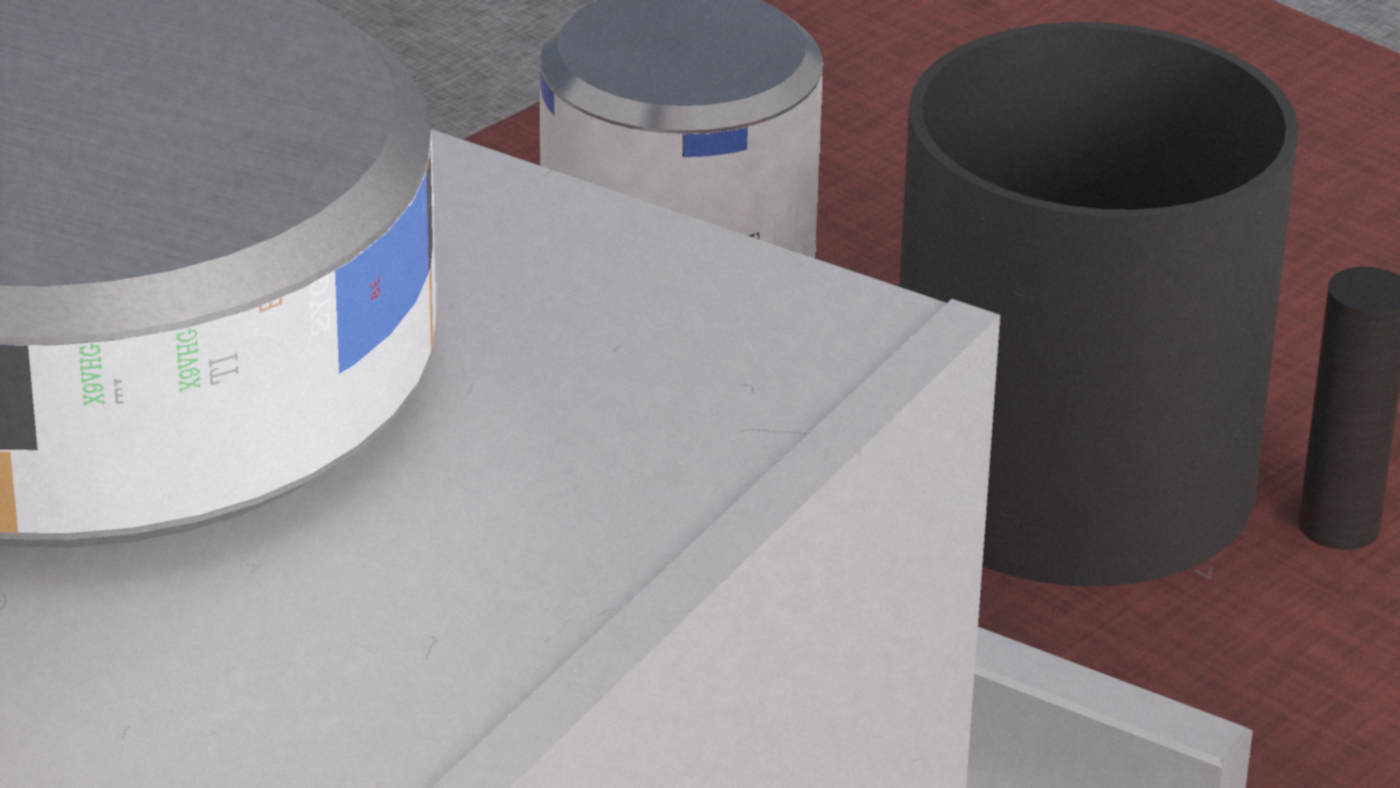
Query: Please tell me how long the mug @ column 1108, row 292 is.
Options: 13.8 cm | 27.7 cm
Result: 13.8 cm
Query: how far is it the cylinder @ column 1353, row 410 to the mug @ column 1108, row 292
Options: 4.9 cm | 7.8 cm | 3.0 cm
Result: 7.8 cm
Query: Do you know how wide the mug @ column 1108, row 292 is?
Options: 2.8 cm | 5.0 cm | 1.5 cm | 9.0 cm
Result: 9.0 cm
